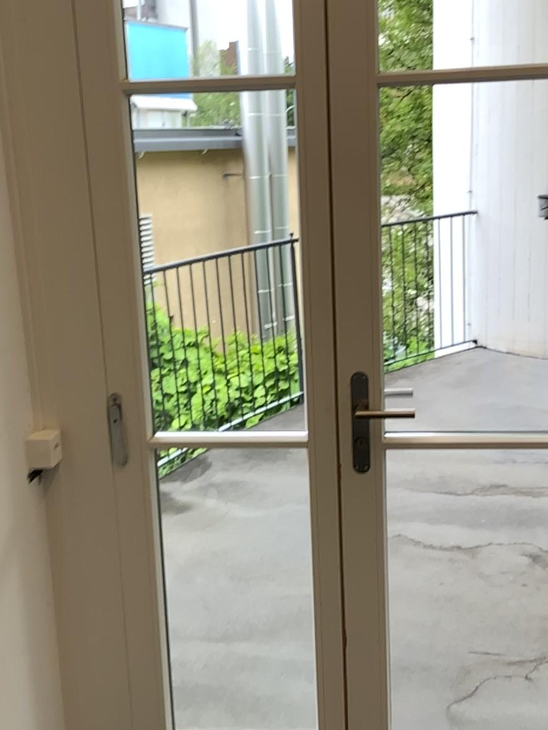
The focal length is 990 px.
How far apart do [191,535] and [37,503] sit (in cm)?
161

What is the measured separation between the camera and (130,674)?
239 centimetres

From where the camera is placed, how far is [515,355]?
4790mm

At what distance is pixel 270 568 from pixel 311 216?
1.95 meters

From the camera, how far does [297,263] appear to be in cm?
211

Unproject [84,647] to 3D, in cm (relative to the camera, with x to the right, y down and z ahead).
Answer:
(-45, 67, 237)

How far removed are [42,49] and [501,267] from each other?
3114mm

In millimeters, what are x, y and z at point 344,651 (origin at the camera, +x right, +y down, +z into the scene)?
(163, 668, 2303)

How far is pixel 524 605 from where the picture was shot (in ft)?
11.0

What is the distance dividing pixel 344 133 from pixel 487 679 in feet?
5.65

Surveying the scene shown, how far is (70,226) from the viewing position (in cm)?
215

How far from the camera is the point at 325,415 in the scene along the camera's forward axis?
2175 mm

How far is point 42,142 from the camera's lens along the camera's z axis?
2.11 m

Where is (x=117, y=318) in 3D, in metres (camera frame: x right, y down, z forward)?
(-0.35, -0.10, 2.19)

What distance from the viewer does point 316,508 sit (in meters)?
2.22

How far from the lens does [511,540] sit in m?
3.87
